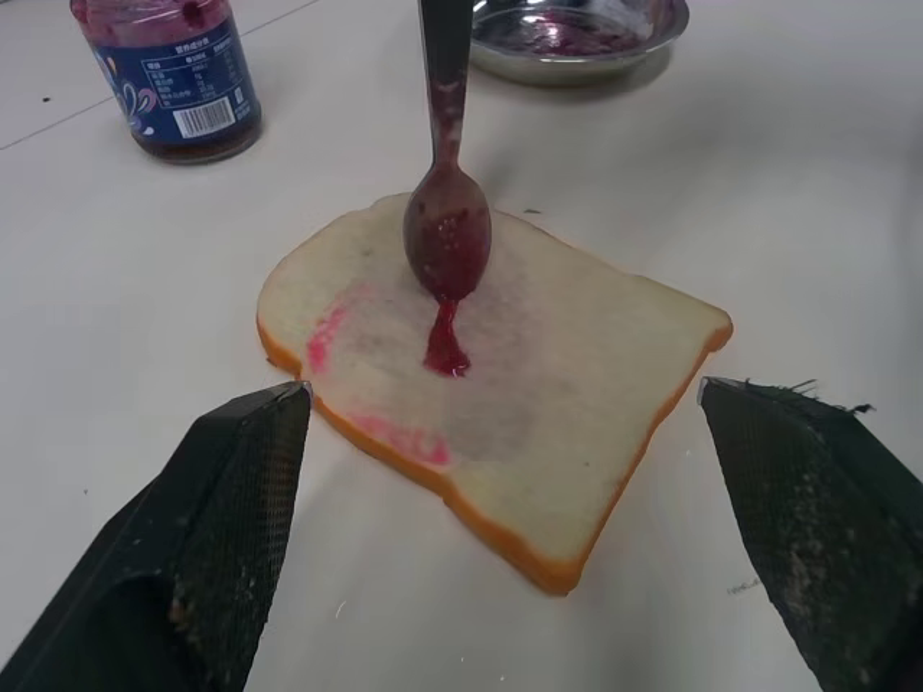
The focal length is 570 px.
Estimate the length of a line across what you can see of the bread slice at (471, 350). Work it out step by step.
Physical span ≈ 12.7 cm
Edges: (300, 245), (642, 455)
Span in the image = √((642 − 300)² + (455 − 245)²) = 401 px
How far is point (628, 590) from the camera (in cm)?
13.9
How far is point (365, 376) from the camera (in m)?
0.16
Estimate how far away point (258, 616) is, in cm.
7.5
